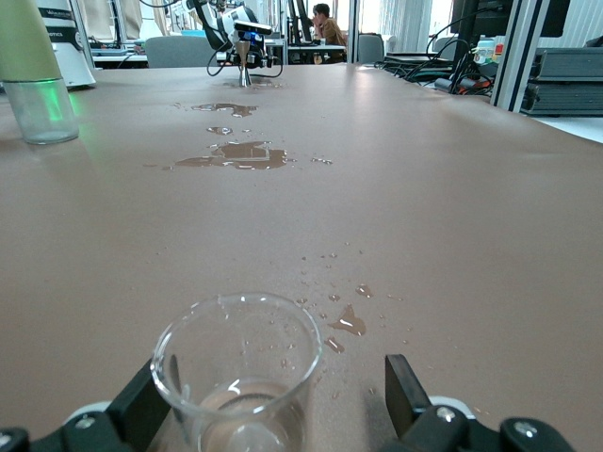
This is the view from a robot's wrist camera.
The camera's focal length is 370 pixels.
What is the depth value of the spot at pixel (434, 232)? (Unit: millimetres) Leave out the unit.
297
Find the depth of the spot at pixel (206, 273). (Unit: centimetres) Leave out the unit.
24.7
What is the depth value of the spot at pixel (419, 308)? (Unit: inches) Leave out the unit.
8.5
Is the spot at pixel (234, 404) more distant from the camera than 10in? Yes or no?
no
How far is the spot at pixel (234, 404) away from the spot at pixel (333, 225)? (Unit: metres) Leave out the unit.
0.173
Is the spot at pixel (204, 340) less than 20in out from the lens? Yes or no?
yes
